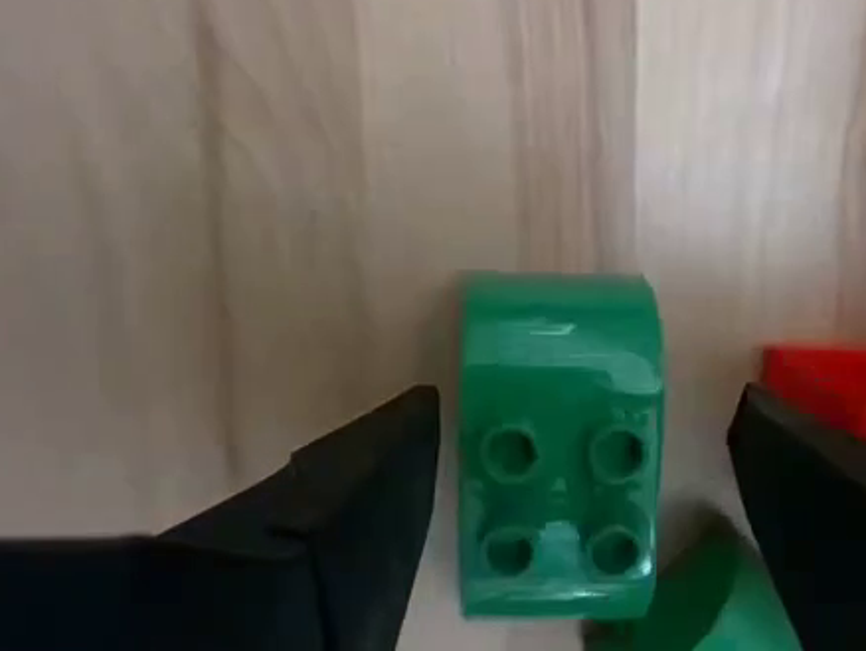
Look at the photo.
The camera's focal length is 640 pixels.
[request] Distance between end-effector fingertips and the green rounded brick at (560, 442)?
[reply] 0.7 in
